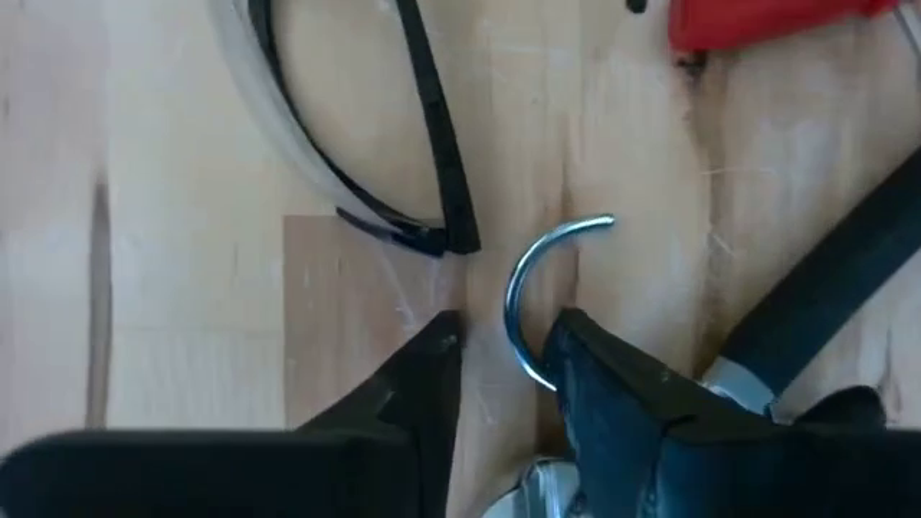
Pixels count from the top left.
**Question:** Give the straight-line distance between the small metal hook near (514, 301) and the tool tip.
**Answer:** About 1.4 cm from the small metal hook near (514, 301).

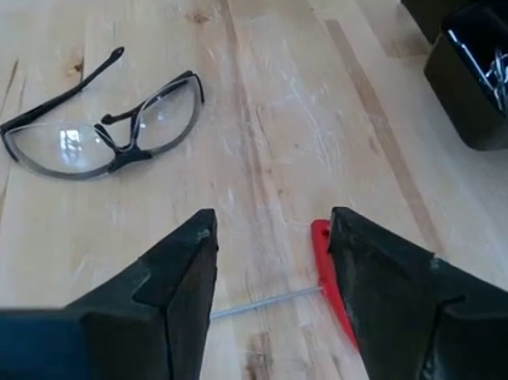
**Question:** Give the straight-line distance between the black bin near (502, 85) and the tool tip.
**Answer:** About 23.5 cm from the black bin near (502, 85).

